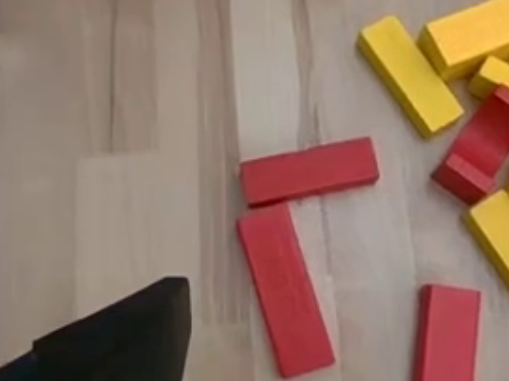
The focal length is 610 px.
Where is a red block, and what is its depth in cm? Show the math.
Pixel: (301, 348)
Edge pixels: (262, 209), (308, 370)
Size in pixels = √((308 − 262)² + (370 − 209)²) = 167 px
True size ≈ 8.8 cm
Depth = focal length × true size ÷ size in pixels = 610 × 8.8 ÷ 167 = 32.1 cm
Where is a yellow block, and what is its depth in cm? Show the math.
Pixel: (417, 89)
Edge pixels: (372, 24), (445, 127)
Size in pixels = √((445 − 372)² + (127 − 24)²) = 126 px
True size ≈ 7.5 cm
Depth = focal length × true size ÷ size in pixels = 610 × 7.5 ÷ 126 = 36.3 cm
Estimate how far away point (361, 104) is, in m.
0.36
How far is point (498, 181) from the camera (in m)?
0.35
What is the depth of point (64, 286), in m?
0.33
